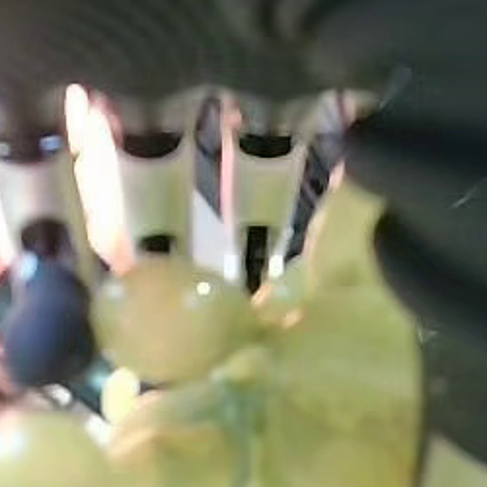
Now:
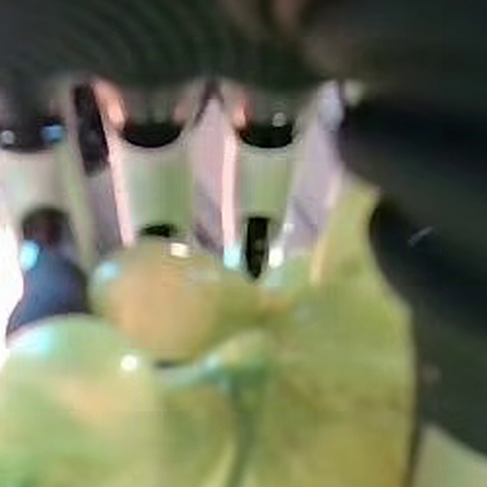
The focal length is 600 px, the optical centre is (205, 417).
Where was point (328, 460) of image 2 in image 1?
moved
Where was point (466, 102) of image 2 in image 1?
on the gripper
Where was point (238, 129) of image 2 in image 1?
on the gripper
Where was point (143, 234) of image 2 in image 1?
on the gripper
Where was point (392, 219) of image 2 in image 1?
on the gripper
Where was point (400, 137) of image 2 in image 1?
on the gripper
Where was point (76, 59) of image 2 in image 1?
on the gripper
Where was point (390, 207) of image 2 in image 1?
on the gripper
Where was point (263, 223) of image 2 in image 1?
on the gripper
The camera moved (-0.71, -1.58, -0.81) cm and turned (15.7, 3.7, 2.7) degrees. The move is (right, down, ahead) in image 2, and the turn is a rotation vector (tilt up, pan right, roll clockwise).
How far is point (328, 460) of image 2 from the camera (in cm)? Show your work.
Match in image 1: it moved, so can't triangulate
Depth ≈ 8.9 cm
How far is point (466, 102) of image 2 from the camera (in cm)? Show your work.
Match in image 1: it moves with the camera, so can't triangulate
Depth ≈ 4.8 cm
